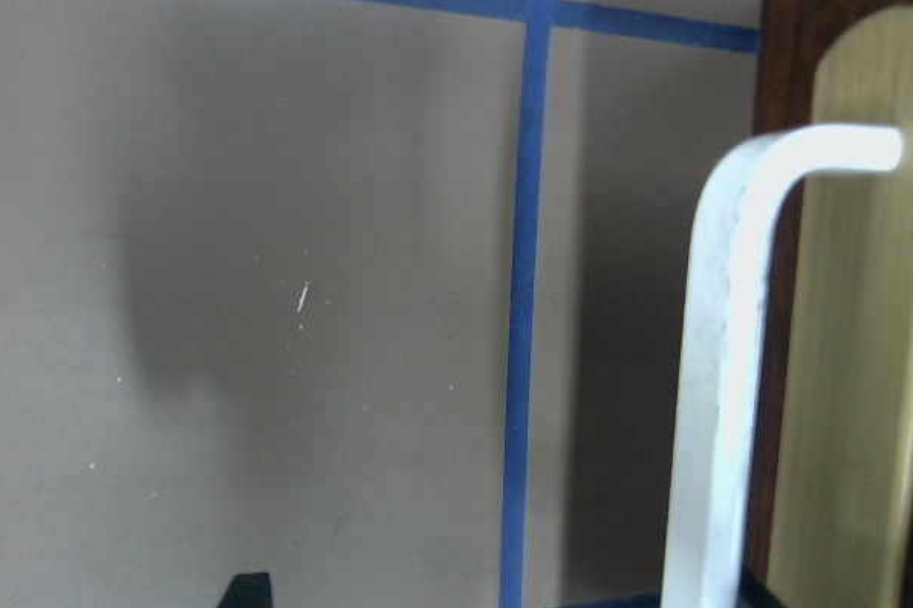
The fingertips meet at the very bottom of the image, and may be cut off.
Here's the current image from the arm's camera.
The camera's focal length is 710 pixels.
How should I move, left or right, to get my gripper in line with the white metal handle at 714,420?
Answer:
right
